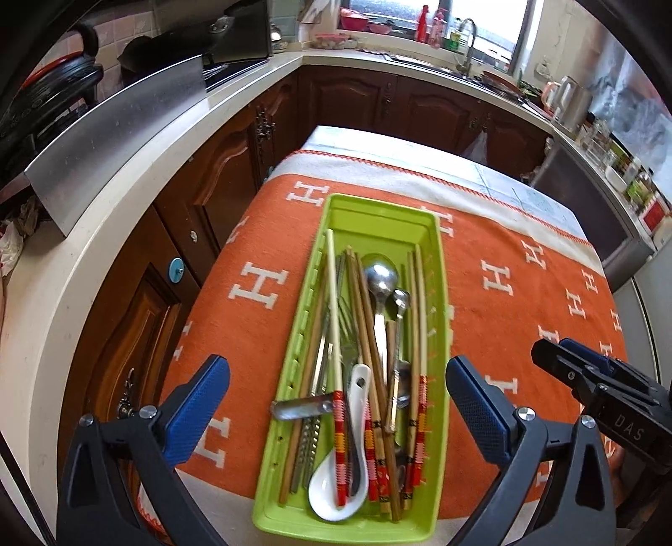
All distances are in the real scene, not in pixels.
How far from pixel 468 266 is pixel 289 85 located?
2.634 feet

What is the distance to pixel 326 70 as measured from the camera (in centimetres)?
69.7

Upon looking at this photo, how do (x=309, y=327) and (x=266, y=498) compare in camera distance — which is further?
(x=309, y=327)

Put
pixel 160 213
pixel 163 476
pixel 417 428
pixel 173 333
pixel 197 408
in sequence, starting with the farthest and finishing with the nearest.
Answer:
1. pixel 173 333
2. pixel 160 213
3. pixel 417 428
4. pixel 197 408
5. pixel 163 476

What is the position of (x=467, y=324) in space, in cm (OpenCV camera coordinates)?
(13.9, 4.1, 24.3)

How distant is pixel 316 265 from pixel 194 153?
0.269m

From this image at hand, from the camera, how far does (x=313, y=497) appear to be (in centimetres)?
13.9

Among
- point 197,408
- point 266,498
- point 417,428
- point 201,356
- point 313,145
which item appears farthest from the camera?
point 313,145

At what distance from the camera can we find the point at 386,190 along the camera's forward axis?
0.345 m

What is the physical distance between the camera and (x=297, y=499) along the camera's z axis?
146 millimetres

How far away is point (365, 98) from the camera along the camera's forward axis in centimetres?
77.9

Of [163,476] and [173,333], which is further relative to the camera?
[173,333]

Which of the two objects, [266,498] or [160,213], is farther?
[160,213]

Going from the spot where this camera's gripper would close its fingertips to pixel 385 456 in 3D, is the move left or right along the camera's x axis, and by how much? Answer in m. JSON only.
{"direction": "right", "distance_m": 0.038}

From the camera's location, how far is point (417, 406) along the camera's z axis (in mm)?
180

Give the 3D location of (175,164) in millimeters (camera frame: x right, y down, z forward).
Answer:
(-195, -148, 248)

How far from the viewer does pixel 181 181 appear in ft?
0.976

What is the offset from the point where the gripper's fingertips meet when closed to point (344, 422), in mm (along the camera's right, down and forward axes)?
(8, 66, 39)

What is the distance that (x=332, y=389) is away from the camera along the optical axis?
0.199 meters

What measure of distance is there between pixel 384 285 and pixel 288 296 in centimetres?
9.1

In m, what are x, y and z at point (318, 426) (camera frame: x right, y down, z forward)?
(-0.012, 0.108, 0.178)

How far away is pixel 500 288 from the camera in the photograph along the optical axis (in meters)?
0.271

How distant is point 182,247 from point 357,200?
26.6 cm

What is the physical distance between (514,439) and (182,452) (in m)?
0.109

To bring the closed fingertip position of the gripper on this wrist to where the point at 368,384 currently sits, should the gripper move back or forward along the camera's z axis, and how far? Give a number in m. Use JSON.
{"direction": "forward", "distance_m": 0.055}

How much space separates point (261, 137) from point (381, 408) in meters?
0.636

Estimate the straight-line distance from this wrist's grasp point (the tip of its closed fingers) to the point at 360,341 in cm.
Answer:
8.1
